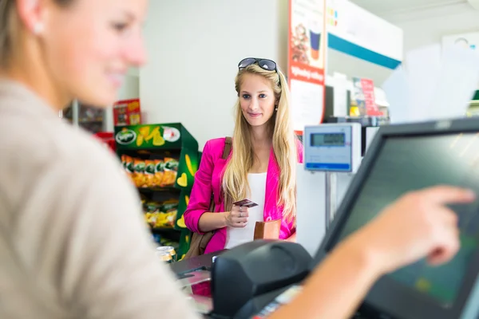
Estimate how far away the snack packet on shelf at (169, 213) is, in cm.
480.9
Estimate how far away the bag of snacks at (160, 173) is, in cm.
482.8
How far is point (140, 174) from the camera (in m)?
4.988
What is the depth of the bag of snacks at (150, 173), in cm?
490.2
